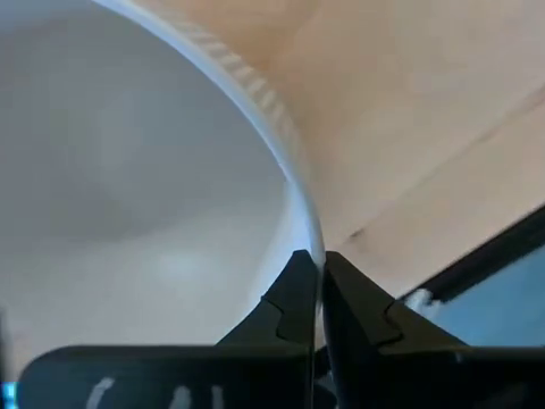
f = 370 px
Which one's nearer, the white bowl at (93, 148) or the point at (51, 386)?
The point at (51, 386) is in front.
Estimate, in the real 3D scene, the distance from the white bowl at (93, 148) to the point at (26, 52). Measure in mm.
roughly 41 mm
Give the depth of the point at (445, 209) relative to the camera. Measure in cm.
The depth is 21.7 cm.
